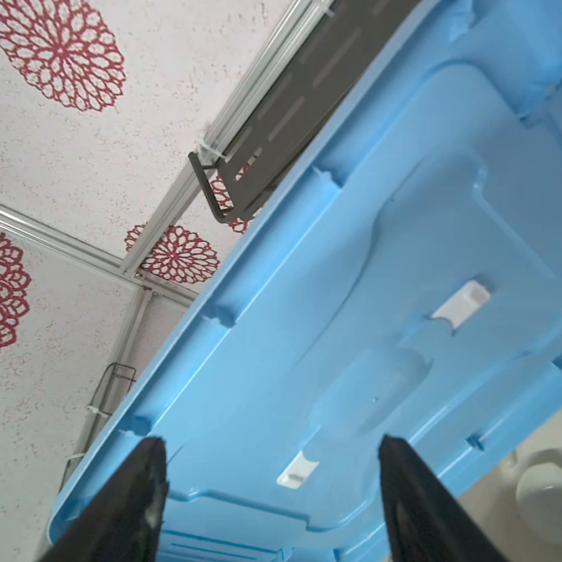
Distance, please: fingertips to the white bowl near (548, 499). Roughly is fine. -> Estimated at 18 inches.
